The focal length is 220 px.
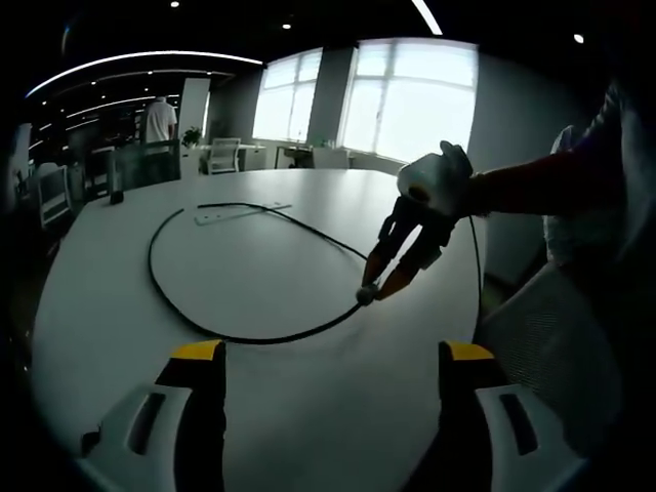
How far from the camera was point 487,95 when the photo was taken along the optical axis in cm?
142.0

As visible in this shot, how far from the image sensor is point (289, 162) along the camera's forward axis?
11.374 ft

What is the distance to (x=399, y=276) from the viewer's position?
9.80 inches

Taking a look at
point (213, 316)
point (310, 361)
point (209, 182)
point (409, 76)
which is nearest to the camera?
point (310, 361)

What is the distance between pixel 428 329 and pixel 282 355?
20.5 centimetres

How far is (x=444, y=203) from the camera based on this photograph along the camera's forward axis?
0.20 meters

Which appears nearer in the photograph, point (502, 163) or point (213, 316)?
point (213, 316)

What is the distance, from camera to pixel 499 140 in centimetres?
151.7

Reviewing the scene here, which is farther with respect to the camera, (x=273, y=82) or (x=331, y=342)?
(x=273, y=82)

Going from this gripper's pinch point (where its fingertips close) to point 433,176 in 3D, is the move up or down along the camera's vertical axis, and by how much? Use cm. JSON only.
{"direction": "up", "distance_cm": 13.0}

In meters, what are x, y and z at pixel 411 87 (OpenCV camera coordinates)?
(0.994, -2.009, 2.035)

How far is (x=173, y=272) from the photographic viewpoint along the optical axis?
288mm

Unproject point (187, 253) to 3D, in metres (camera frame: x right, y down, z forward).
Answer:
(-0.269, 0.010, 0.340)

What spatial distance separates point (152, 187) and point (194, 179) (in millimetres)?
215

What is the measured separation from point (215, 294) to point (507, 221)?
97.53 inches

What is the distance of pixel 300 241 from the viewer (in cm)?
45.6

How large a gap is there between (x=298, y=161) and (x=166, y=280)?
3182 millimetres

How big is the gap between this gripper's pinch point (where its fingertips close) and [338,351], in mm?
130

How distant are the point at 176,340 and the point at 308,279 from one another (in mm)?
219

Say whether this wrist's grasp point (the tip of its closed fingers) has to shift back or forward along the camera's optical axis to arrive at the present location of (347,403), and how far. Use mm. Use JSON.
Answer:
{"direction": "forward", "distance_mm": 57}

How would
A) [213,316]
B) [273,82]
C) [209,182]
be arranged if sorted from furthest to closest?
1. [273,82]
2. [209,182]
3. [213,316]

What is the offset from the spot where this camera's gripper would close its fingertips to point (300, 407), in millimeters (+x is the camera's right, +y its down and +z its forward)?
(-32, 90, 46)

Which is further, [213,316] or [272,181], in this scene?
[272,181]

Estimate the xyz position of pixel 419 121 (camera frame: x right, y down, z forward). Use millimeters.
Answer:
(1052, -1521, 2133)

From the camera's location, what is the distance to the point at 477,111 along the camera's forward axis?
1.58m

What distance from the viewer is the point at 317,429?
0.14m

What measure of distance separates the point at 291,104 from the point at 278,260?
14.071 ft
